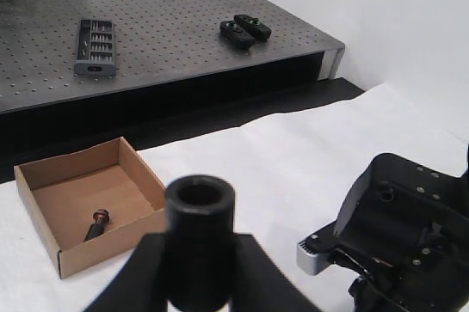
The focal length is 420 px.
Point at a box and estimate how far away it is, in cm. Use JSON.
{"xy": [62, 189], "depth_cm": 57.2}
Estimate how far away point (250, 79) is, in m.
0.835
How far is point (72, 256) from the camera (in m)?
0.454
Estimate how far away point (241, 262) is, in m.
0.098
